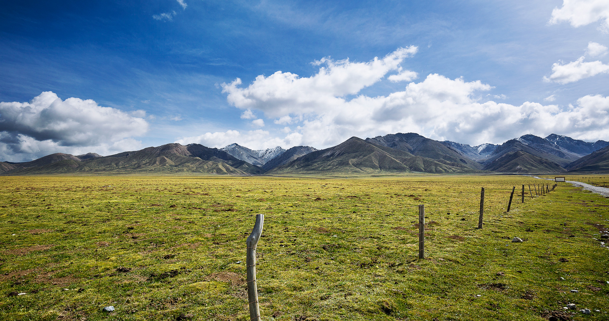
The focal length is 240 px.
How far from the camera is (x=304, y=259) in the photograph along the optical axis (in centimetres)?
1270

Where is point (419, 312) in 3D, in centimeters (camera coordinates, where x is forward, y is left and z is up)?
(789, -382, -507)

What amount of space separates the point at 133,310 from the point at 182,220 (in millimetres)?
15206

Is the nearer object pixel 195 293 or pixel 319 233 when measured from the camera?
pixel 195 293

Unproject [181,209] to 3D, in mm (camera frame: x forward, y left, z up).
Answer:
(27750, 14392, -5764)

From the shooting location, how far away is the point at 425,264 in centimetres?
1184

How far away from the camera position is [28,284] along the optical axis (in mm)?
9859

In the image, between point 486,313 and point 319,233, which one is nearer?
point 486,313

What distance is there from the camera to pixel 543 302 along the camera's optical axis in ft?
27.5

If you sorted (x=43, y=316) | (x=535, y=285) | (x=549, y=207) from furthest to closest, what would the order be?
(x=549, y=207) → (x=535, y=285) → (x=43, y=316)

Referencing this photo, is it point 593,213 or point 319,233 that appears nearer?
point 319,233

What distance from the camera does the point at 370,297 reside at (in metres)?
8.71

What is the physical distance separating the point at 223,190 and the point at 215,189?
5796 mm

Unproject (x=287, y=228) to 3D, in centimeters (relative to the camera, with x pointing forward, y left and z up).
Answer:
(1922, 133, -553)

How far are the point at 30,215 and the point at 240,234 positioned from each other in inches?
920

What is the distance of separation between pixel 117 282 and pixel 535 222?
31.1m

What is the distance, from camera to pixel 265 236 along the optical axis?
16.9 m

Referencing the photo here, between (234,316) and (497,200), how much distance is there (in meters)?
44.8

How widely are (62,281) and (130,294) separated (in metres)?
3.93

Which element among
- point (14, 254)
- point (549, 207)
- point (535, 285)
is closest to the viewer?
point (535, 285)

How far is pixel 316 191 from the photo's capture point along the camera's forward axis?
51.7 metres

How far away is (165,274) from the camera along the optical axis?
10.9 meters

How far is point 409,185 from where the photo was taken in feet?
253
